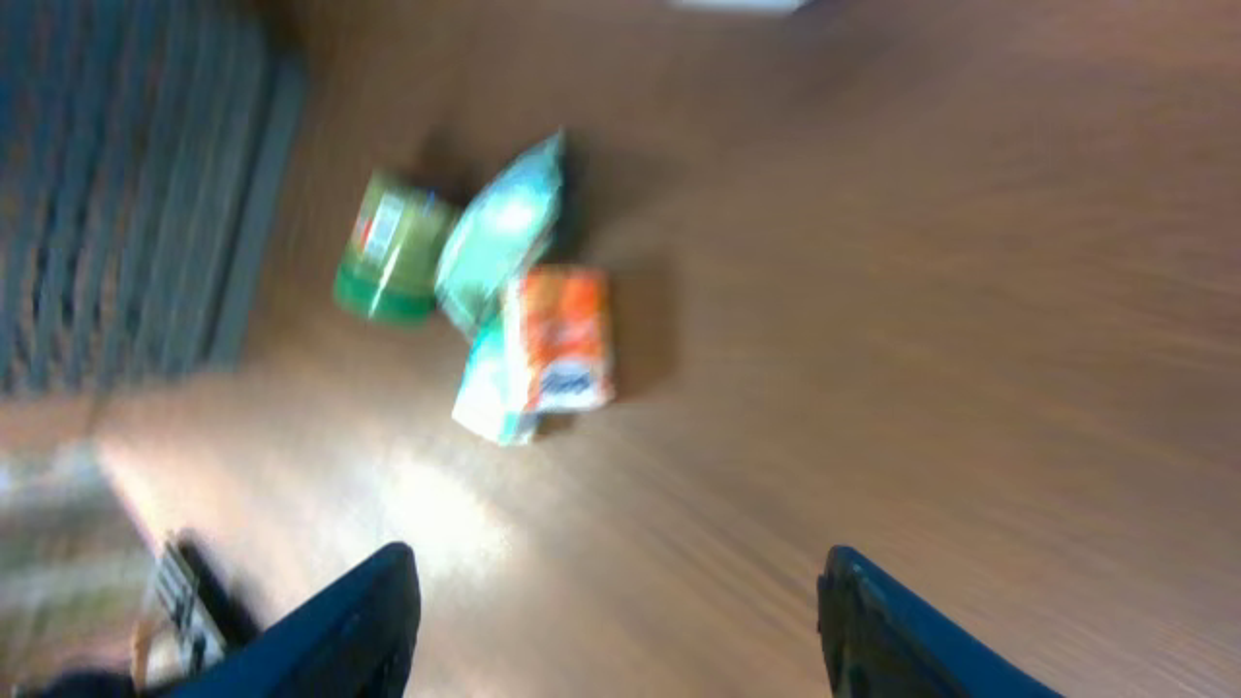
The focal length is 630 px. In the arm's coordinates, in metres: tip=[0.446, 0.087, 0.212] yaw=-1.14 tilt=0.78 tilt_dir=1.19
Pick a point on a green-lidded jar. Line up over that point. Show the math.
Green-lidded jar: pixel (384, 274)
Where the gripper would land: (897, 470)
Error right in the picture ≈ -0.300 m
Error up in the picture ≈ 0.114 m
Picture right, in the arm's axes = (cos(yaw), sin(yaw)) = (cos(-1.14), sin(-1.14)) = (0.418, -0.909)
Picture up, in the arm's axes = (-sin(yaw), cos(yaw)) = (0.909, 0.418)
Move = error right × picture right + error up × picture up = -0.300 × (0.418, -0.909) + 0.114 × (0.909, 0.418) = (-0.022, 0.320) m
Target = tip + move = (0.446, 0.087) + (-0.022, 0.320) = (0.424, 0.407) m
Distance to move = √((-0.022)² + 0.320²) = 0.321 m
Already lined up (within 0.02 m)? 0.321 ≥ 0.02, so no
